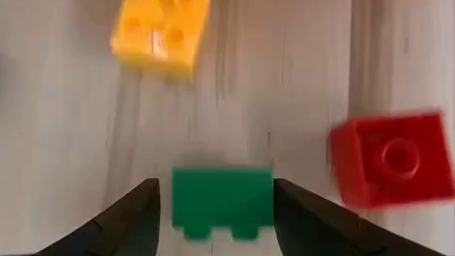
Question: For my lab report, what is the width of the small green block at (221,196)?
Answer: Looks like 0.7 inches.

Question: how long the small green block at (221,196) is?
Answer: Roughly 1.3 inches.

